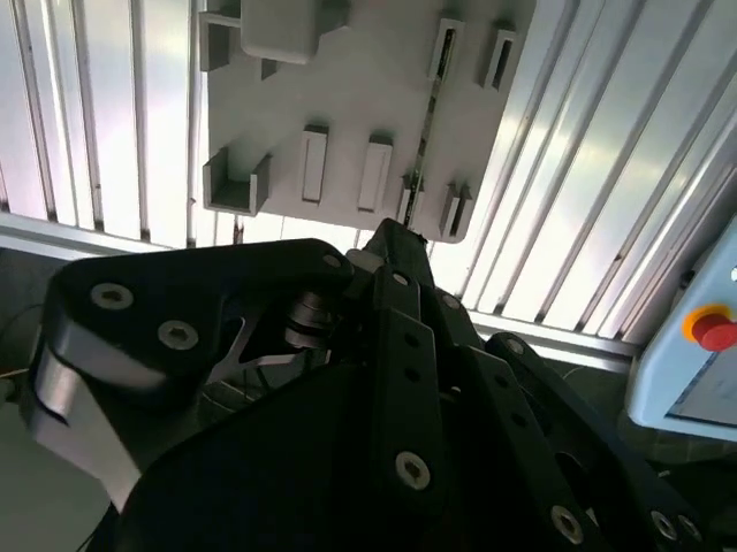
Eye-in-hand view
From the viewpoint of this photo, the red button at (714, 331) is 0.344 m away.
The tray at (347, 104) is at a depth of 0.318 m.
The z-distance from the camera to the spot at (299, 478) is 0.063 m.
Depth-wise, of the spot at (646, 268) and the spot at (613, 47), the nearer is the spot at (613, 47).
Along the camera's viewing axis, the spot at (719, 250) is 0.334 m out.
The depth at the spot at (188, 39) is 0.308 m.
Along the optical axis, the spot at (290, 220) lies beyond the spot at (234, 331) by 0.280 m.
